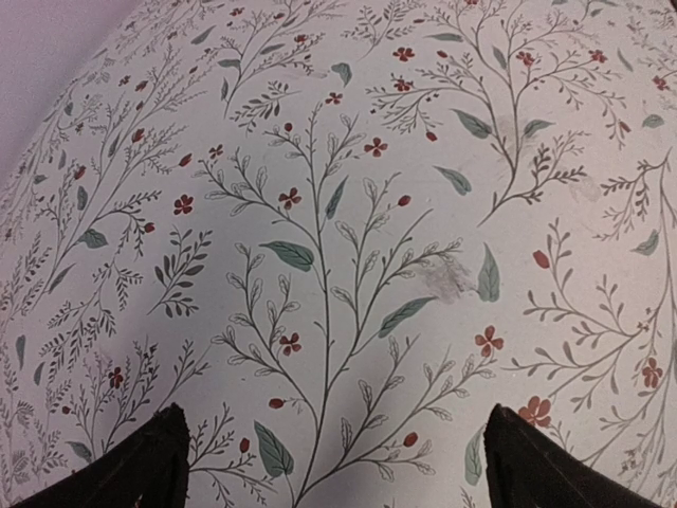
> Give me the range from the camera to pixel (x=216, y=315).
20.0cm
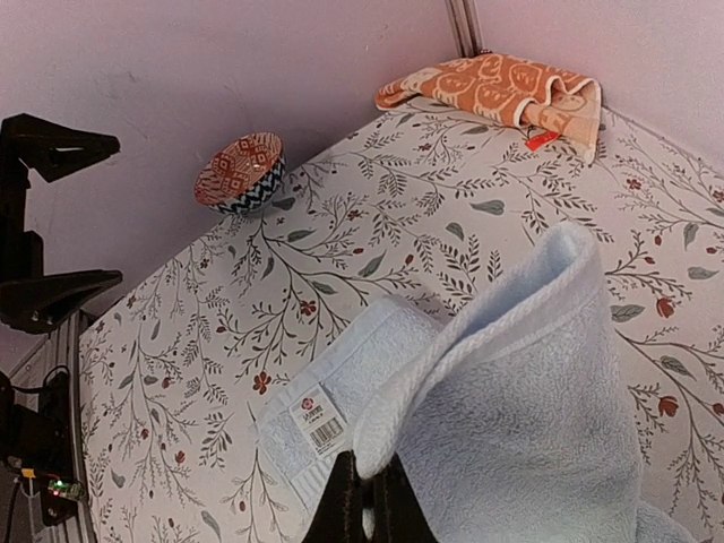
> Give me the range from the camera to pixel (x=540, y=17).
37.4cm
